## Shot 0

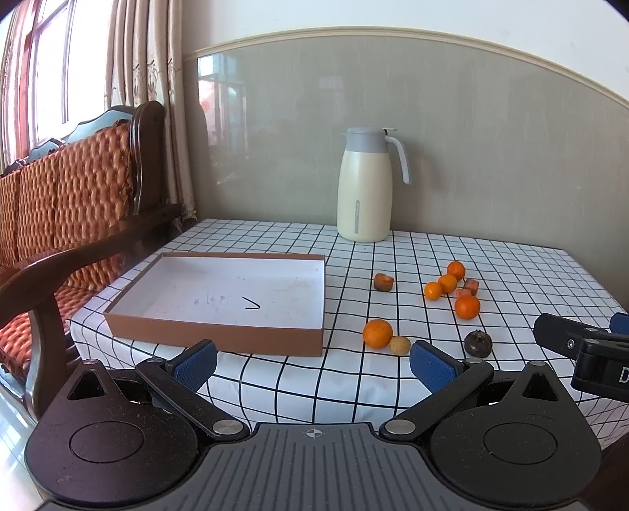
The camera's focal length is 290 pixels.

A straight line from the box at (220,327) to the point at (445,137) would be 70.3 centimeters long.
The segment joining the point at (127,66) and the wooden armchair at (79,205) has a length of 49.7 centimeters.
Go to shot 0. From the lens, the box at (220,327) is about 35.3 centimeters away.
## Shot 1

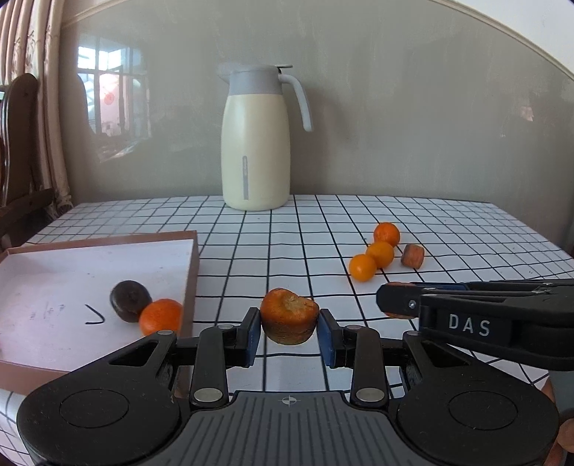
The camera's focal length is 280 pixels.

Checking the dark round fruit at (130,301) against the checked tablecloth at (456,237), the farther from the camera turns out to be the checked tablecloth.
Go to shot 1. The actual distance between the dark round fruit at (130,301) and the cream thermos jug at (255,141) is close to 33.7 centimeters.
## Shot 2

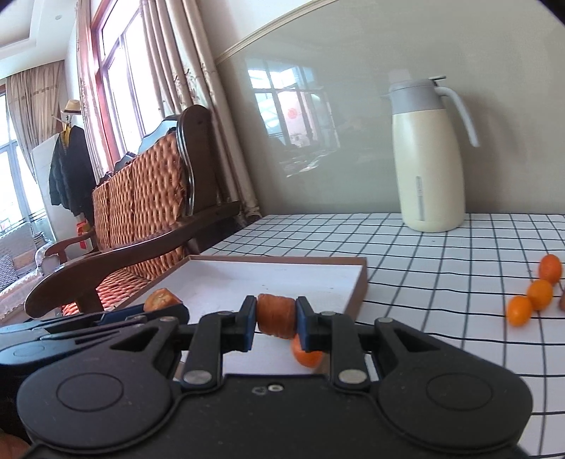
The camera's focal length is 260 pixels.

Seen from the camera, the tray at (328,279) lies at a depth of 34.9 centimeters.
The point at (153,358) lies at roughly 6.2 centimeters from the camera.
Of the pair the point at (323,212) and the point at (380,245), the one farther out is the point at (323,212).
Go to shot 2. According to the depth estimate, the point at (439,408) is 4.0 centimeters from the camera.
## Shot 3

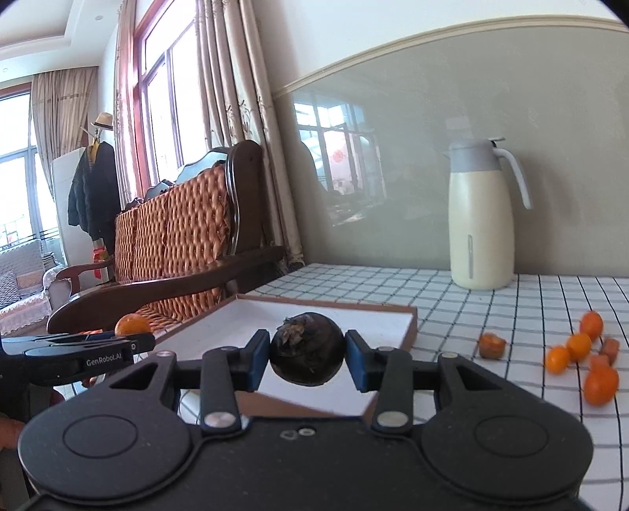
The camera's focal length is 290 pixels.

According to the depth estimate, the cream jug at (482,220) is 44.1 centimeters from the camera.
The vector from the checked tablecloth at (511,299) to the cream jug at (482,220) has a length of 14.6 centimeters.
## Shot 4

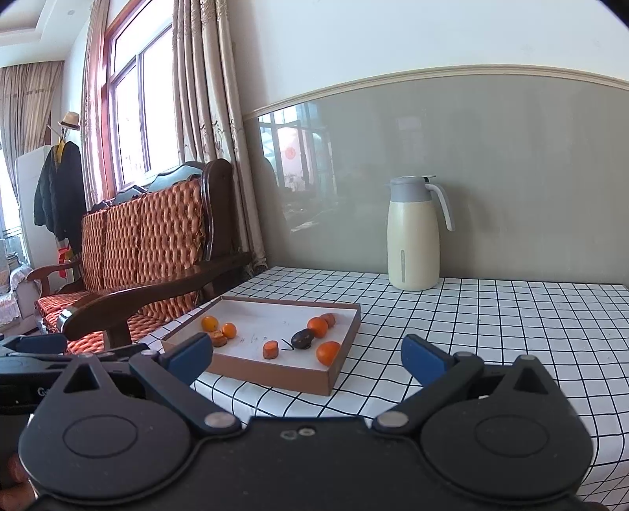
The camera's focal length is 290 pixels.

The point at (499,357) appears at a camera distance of 38.6 centimeters.
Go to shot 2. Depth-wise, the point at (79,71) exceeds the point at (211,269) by 94.8 centimeters.
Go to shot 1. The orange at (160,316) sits 19.8 centimeters from the camera.
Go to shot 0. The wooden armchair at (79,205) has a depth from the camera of 74.5 centimeters.
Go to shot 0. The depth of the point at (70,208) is 76.0 centimeters.
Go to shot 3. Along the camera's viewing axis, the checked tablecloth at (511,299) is 41.3 centimeters out.
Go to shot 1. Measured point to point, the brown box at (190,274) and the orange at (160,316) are 6.0 centimeters apart.
